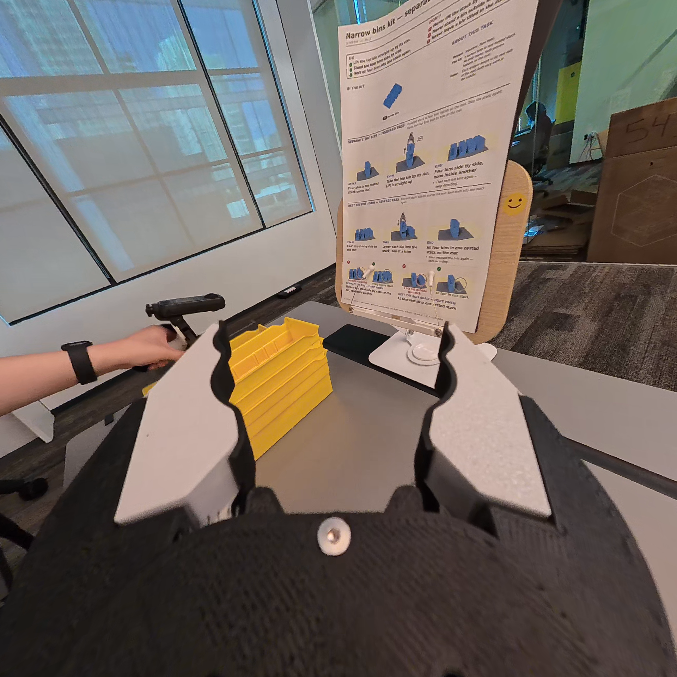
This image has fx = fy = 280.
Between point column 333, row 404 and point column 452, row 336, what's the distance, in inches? They're about 18.2 inches apart.
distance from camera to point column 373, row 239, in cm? Maybe 50.4 centimeters.
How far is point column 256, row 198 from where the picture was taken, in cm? I'd estimate 307.7 centimeters.
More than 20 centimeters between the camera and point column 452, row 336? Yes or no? no
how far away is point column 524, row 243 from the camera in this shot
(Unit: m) Looks like 2.546 meters.
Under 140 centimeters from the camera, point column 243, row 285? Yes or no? no
